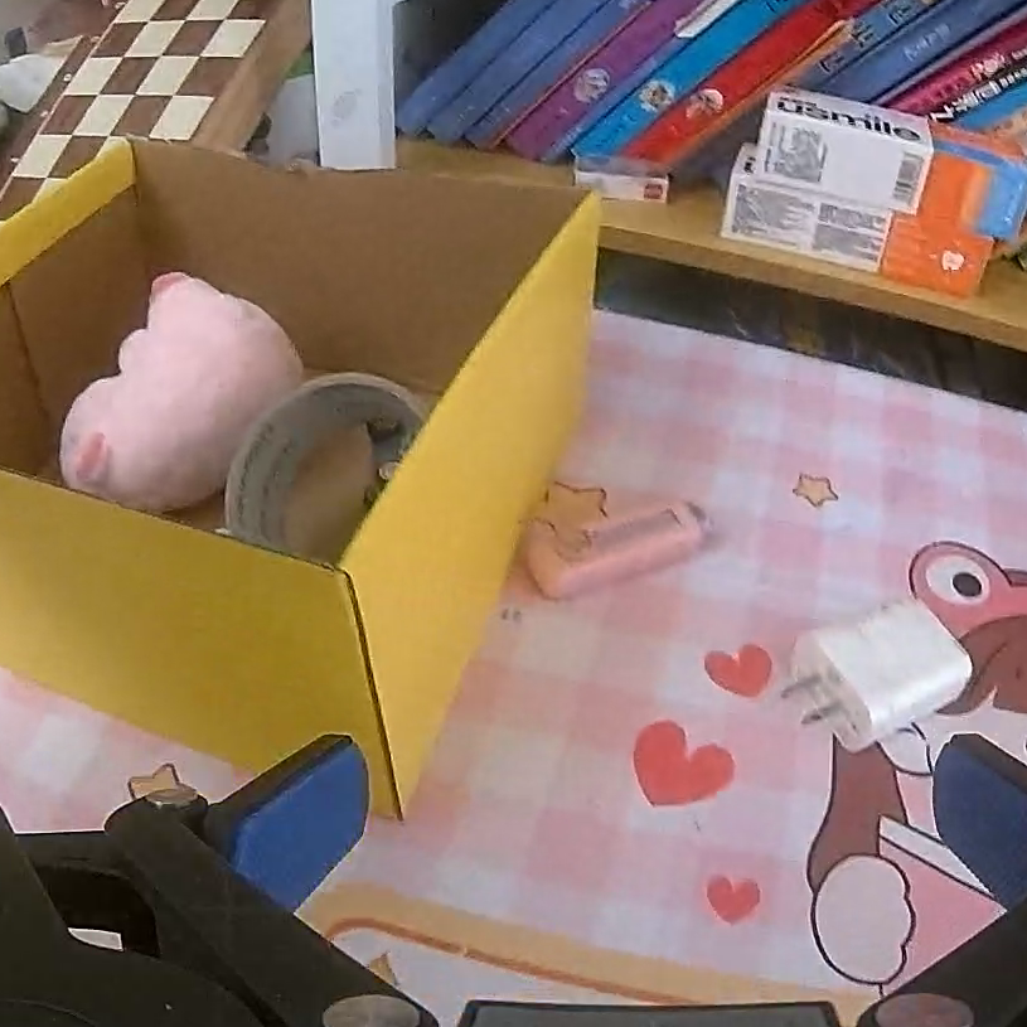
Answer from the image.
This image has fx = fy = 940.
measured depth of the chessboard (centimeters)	45
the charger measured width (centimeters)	4
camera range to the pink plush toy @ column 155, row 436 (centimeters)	33
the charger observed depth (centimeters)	32
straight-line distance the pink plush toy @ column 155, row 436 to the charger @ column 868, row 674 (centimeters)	28
